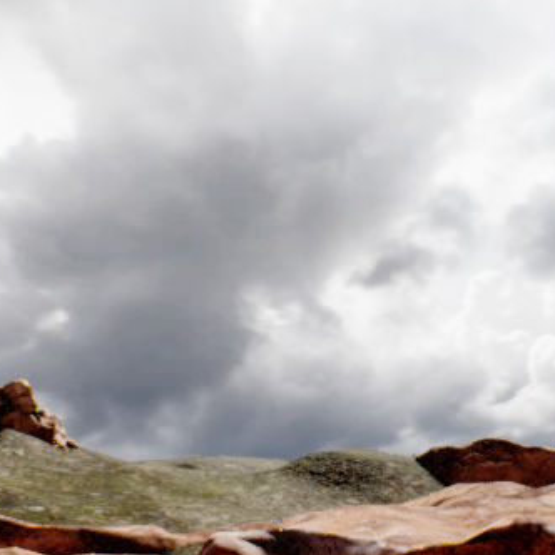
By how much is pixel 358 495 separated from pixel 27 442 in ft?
133

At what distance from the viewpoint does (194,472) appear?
2605 inches

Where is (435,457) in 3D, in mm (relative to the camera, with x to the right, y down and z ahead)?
(19647, 21984, 62611)

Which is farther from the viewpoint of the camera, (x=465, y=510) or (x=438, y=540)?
(x=465, y=510)

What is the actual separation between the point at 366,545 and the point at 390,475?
4265 cm

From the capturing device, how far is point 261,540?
19.9m

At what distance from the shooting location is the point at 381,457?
6627 centimetres

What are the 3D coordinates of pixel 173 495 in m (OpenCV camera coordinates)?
(-9.05, 20.37, 51.88)

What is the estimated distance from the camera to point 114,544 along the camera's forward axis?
115 ft

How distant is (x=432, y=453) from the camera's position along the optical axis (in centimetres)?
6322

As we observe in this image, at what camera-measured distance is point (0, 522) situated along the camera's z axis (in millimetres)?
35486

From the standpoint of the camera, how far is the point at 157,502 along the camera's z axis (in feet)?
161

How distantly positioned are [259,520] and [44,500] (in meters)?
18.7

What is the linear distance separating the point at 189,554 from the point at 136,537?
374cm

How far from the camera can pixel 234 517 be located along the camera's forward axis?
144 ft

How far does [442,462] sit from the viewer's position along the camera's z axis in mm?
61992

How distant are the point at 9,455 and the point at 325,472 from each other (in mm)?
35003

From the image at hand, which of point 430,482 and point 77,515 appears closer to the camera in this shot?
point 77,515

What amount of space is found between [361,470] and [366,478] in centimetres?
188

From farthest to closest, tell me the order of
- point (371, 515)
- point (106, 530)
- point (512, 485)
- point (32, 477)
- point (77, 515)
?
point (32, 477) → point (77, 515) → point (106, 530) → point (512, 485) → point (371, 515)

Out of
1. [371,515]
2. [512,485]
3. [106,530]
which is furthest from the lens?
[106,530]

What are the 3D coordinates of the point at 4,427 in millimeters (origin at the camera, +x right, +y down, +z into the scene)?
(-31867, 18202, 70891)

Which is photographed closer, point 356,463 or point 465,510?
point 465,510
